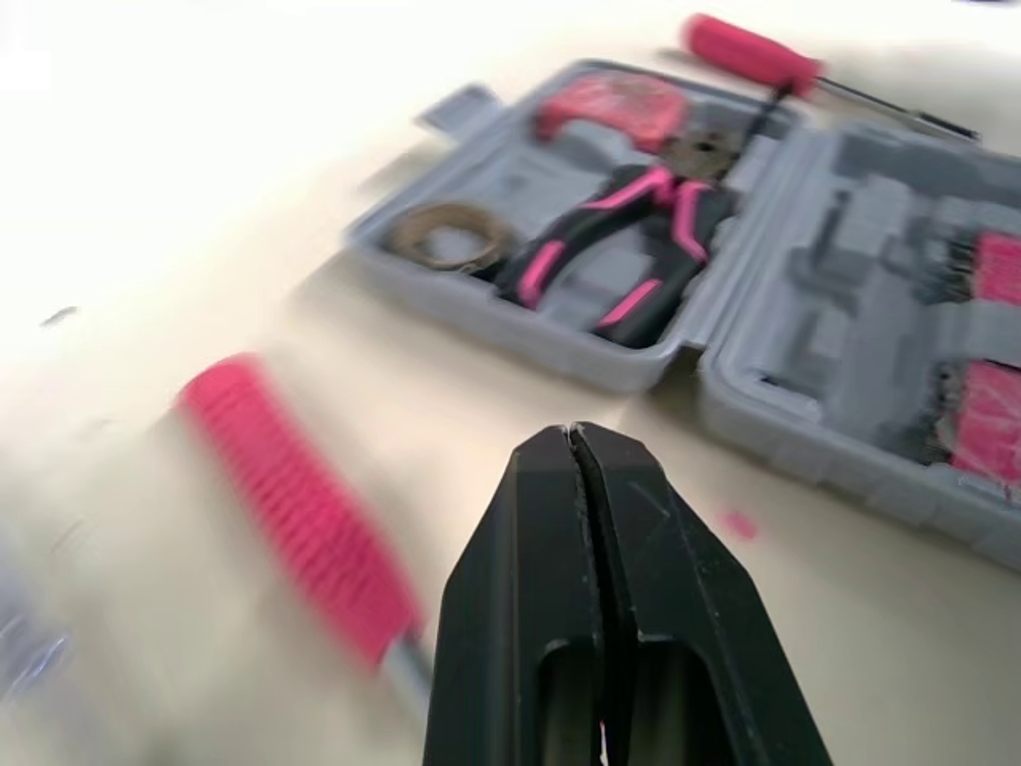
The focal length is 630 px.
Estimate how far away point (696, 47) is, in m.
0.369
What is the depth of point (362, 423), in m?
0.183
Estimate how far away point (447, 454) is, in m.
0.177
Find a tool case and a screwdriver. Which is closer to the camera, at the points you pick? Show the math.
Tool case: at (823, 335), depth ~ 19.3 cm
Screwdriver: at (721, 43), depth ~ 35.9 cm
Compare the depths: 19.3 < 35.9
Closer: tool case
